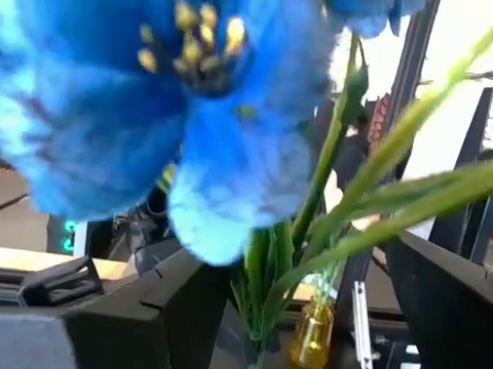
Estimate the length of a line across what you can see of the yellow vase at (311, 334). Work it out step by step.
Real size ≈ 5.8 cm
Opposite edges: (295, 332), (329, 337)
Size in the image = √((329 − 295)² + (337 − 332)²) = 34 px
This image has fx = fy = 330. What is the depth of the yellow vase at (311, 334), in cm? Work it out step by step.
Depth = focal length × real size / size in the image = 330 × 5.8 / 34 = 56.3 cm
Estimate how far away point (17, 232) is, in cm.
257.5
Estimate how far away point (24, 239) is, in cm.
249.5
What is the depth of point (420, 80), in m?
0.577
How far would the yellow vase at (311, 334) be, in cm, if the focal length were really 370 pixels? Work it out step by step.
Depth = focal length × real size / size in the image = 370 × 5.8 / 34 = 63.1 cm
